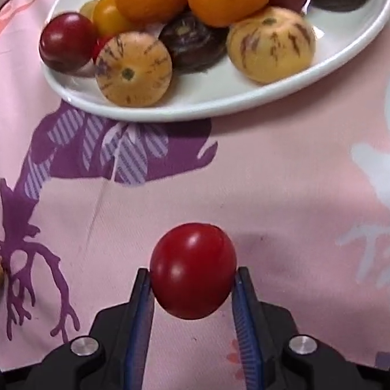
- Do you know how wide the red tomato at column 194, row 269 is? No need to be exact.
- 3cm
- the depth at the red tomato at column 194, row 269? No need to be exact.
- 11cm
